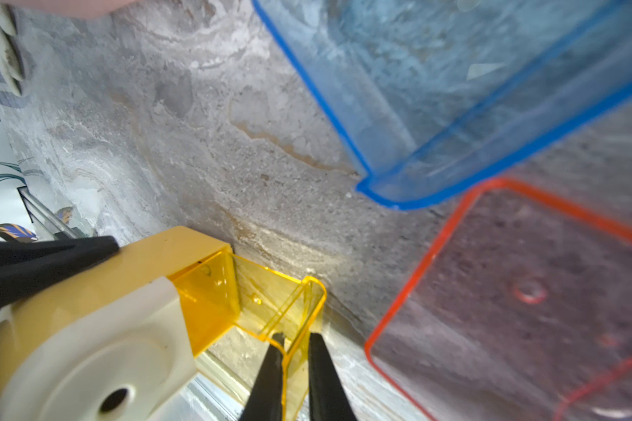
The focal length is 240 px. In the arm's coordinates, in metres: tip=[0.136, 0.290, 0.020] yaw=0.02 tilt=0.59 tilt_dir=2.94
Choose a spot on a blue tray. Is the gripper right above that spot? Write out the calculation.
Blue tray: at (447, 86)
Where the gripper would land: (301, 348)
Error right in the image ≈ 0.034 m
Error up in the image ≈ 0.086 m
Image right, in the arm's axes = (cos(yaw), sin(yaw)) = (cos(0.02), sin(0.02)) = (1.000, 0.020)
Image up, in the arm's axes = (-sin(yaw), cos(yaw)) = (-0.020, 1.000)
Move = error right * image right + error up * image up = 0.034 * (1.000, 0.020) + 0.086 * (-0.020, 1.000) = (0.032, 0.087) m
Target = tip + move = (0.136, 0.290) + (0.032, 0.087) = (0.168, 0.377) m
Distance to move = sqrt(0.032^2 + 0.087^2) = 0.093 m
Lined up (within 0.02 m)? 0.093 >= 0.02, so no
